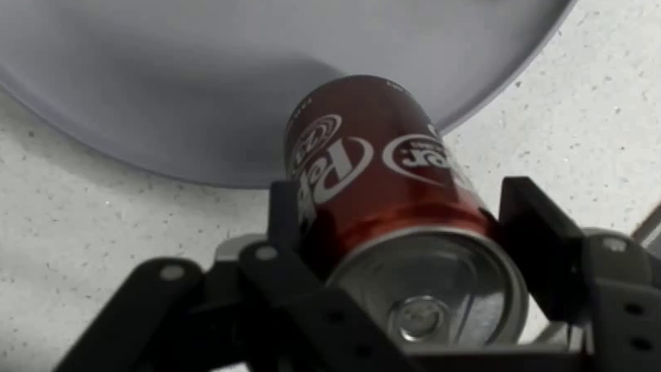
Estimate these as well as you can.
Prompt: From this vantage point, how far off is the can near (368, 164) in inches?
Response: Roughly 6.3 inches.

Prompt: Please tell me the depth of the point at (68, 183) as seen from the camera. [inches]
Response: Roughly 10.6 inches.

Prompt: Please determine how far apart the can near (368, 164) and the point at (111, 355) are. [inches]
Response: Best guess: 3.4 inches.

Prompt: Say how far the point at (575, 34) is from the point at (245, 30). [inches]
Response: I'd say 5.5 inches.

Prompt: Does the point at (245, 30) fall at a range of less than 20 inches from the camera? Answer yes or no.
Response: yes

